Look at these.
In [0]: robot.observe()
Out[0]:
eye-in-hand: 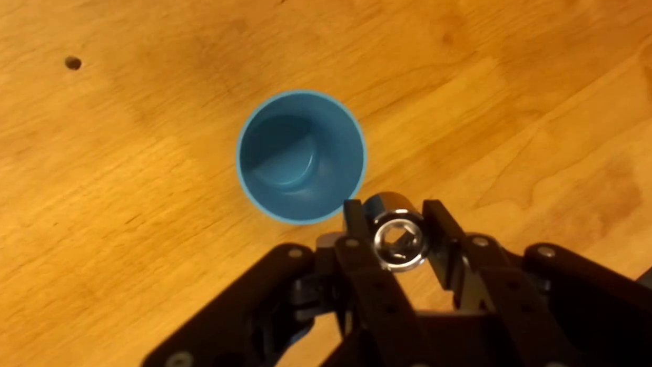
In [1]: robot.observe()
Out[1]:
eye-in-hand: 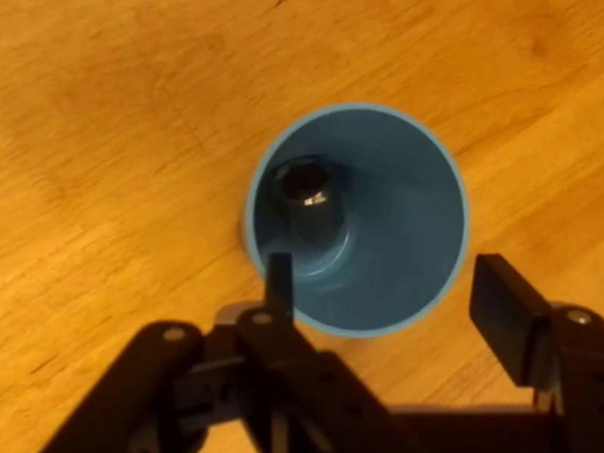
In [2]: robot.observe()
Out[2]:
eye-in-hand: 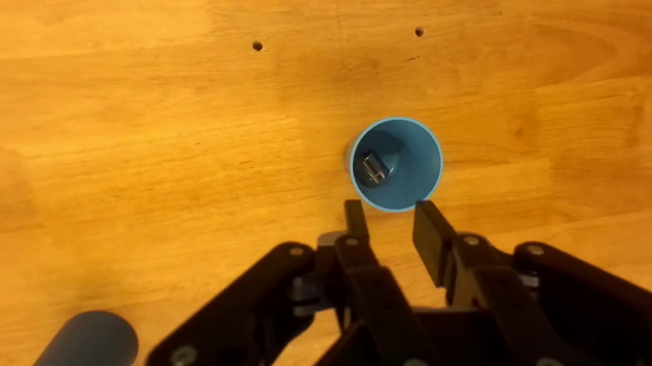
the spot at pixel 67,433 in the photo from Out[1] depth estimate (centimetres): 8.7
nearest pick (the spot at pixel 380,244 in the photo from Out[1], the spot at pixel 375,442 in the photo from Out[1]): spot at pixel 375,442 in the photo from Out[1]
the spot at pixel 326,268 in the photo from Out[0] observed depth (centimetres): 12.1
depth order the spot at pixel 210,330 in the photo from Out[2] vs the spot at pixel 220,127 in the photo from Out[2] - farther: spot at pixel 220,127 in the photo from Out[2]
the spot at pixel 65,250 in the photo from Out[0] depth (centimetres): 26.6
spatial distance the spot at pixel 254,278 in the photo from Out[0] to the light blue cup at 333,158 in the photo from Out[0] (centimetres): 17.2
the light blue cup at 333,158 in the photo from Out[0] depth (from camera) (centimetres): 27.0
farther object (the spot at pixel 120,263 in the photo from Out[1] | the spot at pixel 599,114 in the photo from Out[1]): spot at pixel 599,114 in the photo from Out[1]
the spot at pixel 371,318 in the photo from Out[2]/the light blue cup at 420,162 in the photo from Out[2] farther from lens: light blue cup at 420,162 in the photo from Out[2]
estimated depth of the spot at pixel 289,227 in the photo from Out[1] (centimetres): 24.7
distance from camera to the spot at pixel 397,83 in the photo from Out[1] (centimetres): 27.0
